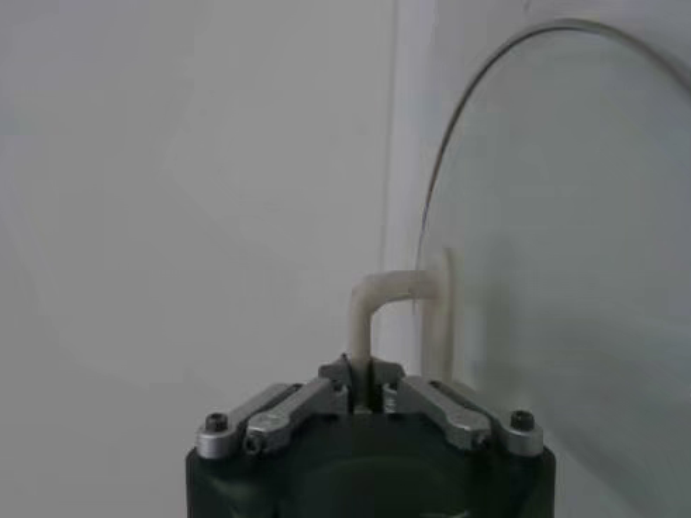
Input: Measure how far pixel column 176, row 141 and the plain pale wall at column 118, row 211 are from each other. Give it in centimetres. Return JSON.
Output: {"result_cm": 9.0}
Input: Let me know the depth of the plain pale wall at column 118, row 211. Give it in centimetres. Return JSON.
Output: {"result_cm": 45.2}
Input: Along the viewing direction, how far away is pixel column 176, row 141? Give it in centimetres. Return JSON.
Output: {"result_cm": 46.0}
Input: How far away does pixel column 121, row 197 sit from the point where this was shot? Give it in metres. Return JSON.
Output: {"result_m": 0.452}
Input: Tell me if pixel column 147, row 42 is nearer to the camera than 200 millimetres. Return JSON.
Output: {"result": false}
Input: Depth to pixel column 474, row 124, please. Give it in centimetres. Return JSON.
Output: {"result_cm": 31.9}
